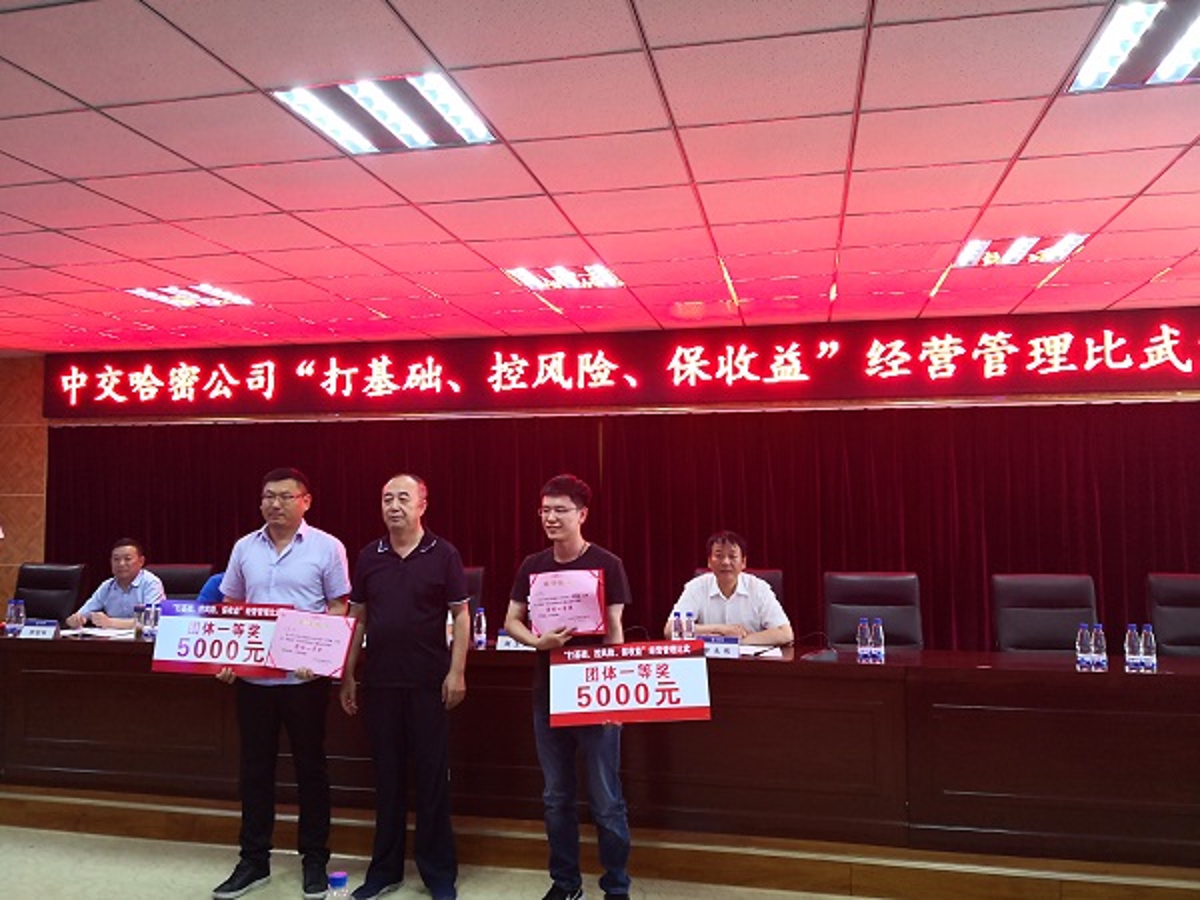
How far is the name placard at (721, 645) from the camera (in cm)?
426.6
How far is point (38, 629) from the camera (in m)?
4.905
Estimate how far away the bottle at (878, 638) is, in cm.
410.9
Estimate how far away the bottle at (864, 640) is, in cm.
411.0
